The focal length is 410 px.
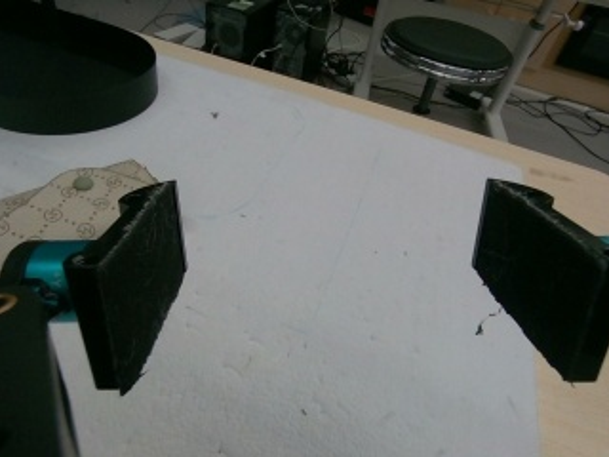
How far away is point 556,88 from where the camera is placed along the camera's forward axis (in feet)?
7.397

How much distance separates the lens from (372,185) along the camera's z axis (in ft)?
1.086

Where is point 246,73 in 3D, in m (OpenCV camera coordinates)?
(-0.065, -0.172, 0.457)

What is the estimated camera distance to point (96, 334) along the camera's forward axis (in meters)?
0.073

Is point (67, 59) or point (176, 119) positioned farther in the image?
point (67, 59)

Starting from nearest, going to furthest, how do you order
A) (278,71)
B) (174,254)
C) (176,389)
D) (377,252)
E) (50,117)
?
(174,254), (176,389), (377,252), (50,117), (278,71)

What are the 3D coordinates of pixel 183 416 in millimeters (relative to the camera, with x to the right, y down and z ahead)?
(-54, 84, 182)

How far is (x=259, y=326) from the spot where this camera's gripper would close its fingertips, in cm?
12.1

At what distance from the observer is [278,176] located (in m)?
0.320

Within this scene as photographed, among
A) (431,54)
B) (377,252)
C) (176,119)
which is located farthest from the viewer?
(431,54)

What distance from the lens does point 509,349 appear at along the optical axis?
237 millimetres

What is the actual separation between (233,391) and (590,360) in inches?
6.02

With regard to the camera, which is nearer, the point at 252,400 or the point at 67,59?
the point at 252,400

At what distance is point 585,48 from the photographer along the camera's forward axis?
85.60 inches

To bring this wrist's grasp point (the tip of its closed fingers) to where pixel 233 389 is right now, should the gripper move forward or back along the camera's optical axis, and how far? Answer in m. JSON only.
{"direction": "forward", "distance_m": 0.082}

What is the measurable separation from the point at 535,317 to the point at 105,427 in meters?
0.171

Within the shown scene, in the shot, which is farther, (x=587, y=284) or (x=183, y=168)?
(x=183, y=168)

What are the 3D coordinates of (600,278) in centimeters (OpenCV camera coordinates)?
(5.3, 0.9, 7.5)

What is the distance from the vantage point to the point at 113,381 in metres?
0.075

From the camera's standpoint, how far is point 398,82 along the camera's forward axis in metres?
2.057

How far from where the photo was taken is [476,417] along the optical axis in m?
0.204

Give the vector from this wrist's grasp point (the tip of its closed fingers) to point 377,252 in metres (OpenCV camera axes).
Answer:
(0.042, 0.007, 0.165)

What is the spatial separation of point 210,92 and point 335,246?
0.726 ft

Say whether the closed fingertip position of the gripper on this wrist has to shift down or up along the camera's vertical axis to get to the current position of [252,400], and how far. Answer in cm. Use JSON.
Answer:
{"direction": "down", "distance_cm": 7.2}

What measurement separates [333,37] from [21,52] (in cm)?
216.8

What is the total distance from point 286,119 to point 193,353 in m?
0.249

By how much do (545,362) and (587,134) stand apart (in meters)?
2.177
